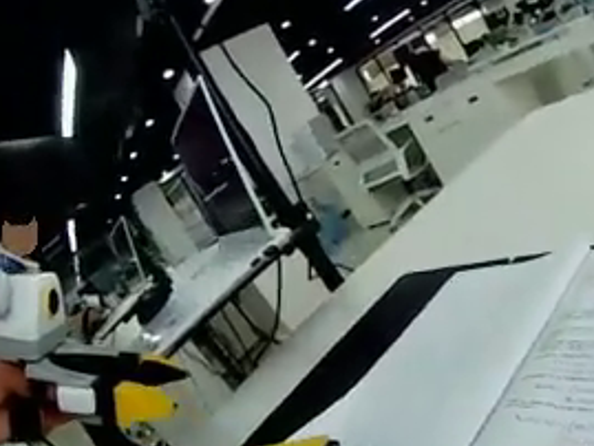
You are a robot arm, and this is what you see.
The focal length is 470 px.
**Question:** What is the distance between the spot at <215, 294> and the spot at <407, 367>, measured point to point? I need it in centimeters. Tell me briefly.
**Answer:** I get 31.3 centimetres.

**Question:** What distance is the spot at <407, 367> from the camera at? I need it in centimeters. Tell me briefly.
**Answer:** Around 39.5 centimetres.

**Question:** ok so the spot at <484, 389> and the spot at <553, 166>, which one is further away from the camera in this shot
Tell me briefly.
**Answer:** The spot at <553, 166> is the more distant one.

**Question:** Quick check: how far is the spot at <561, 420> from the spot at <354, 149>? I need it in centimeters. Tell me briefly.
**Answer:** Best guess: 341.4 centimetres.

